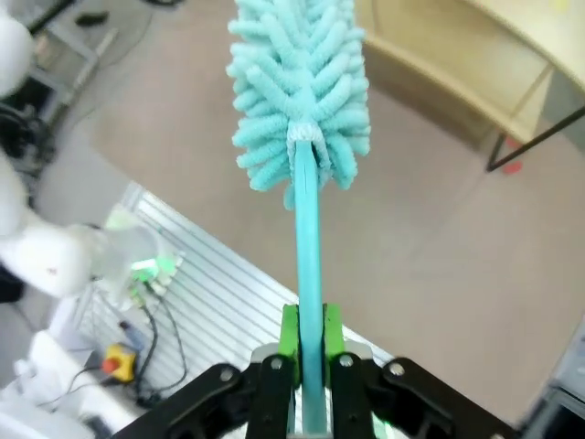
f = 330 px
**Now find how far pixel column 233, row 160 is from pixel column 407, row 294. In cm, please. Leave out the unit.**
41.5

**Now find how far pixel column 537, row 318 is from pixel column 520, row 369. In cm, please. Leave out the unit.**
11.2

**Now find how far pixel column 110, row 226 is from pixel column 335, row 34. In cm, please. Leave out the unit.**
83.4

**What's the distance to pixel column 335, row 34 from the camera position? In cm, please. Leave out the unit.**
12.1

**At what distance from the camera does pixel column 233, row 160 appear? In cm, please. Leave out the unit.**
62.5

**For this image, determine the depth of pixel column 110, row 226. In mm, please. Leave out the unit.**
784

